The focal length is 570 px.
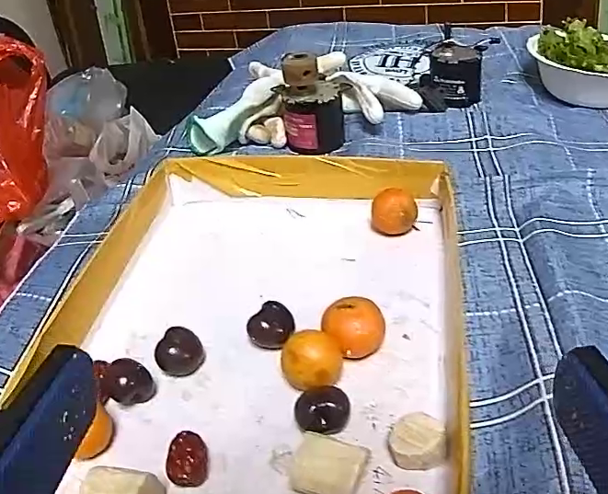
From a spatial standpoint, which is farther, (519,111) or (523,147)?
(519,111)

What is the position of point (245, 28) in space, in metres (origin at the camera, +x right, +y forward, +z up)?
(-0.154, 1.363, 0.553)

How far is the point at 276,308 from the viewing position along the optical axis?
0.33 m

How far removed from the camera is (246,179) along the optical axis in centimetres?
44.7

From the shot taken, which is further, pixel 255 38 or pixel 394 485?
pixel 255 38

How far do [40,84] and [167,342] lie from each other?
2.152 ft

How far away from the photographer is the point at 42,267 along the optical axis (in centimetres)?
39.8

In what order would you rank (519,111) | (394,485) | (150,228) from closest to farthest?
(394,485)
(150,228)
(519,111)

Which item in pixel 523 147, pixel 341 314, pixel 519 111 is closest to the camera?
pixel 341 314

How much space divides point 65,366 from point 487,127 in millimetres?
485

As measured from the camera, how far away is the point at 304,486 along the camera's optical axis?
244 mm

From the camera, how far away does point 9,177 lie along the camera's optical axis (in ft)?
2.70

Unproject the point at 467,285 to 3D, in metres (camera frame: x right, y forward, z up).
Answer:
(0.108, 0.363, -0.027)

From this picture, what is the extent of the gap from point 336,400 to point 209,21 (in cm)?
131.1

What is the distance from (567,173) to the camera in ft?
1.37

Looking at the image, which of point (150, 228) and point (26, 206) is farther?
point (26, 206)

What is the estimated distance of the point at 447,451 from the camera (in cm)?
26.1

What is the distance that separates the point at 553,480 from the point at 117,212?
15.08 inches

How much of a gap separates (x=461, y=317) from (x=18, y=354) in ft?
0.89

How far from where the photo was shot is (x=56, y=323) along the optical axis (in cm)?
31.2

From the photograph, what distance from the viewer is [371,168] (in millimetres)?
425

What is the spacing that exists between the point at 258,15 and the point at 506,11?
0.61m

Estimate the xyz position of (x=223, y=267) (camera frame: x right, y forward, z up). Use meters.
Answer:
(-0.057, 0.399, -0.015)
